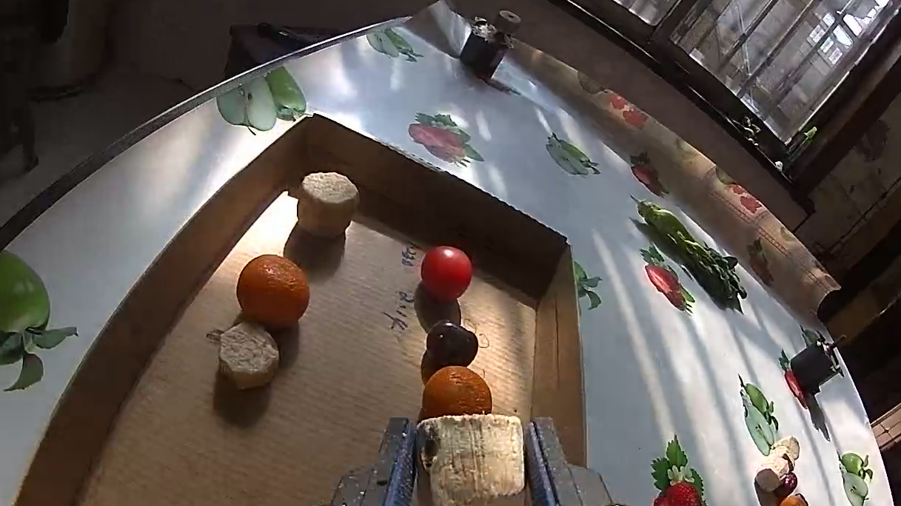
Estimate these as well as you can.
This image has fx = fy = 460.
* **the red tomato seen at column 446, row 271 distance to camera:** 9.8 inches.
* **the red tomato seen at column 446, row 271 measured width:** 1.1 inches.
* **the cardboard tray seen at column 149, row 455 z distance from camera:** 5.5 inches.
